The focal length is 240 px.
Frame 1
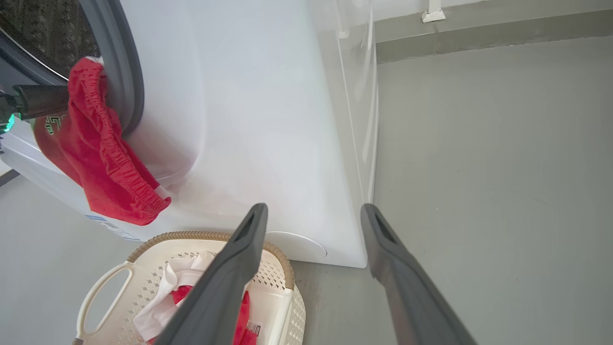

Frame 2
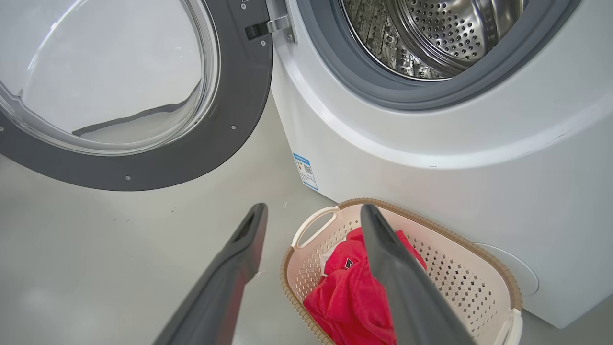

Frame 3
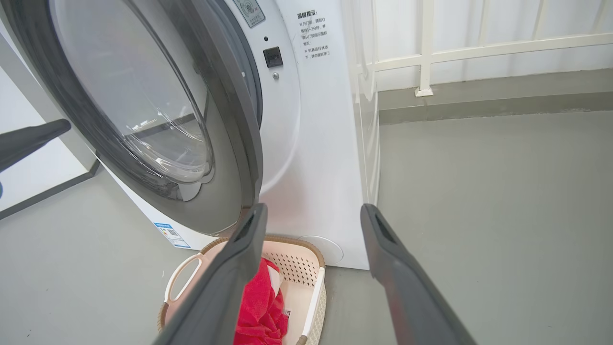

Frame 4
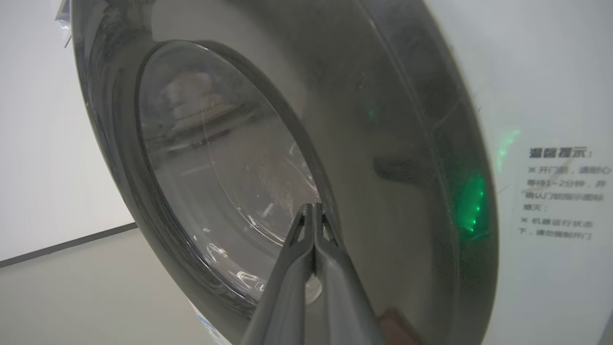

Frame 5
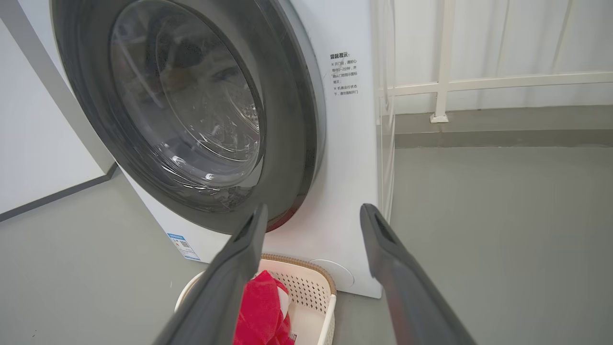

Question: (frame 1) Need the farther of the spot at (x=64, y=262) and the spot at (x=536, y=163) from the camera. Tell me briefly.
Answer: Looks like the spot at (x=64, y=262).

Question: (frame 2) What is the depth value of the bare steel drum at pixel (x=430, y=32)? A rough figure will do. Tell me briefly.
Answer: Maybe 56 cm.

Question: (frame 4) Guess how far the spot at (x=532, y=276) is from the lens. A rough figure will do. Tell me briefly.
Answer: The spot at (x=532, y=276) sits about 12 cm away.

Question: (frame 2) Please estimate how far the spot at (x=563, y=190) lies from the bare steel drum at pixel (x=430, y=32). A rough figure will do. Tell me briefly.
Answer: Around 49 cm, point to point.

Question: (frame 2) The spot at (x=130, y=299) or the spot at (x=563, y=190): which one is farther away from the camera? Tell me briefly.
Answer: The spot at (x=130, y=299) is more distant.

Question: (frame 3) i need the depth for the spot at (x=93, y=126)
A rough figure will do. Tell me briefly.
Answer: About 44 cm.

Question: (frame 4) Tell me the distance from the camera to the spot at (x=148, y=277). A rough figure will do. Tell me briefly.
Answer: The camera is 91 cm from the spot at (x=148, y=277).

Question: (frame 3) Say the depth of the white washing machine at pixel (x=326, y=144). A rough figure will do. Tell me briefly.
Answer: Approximately 35 cm.

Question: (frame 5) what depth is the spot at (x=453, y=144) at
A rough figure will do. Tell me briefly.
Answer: 96 cm, roughly.

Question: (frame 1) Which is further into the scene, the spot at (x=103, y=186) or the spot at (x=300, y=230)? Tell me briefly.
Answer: Farther: the spot at (x=300, y=230)

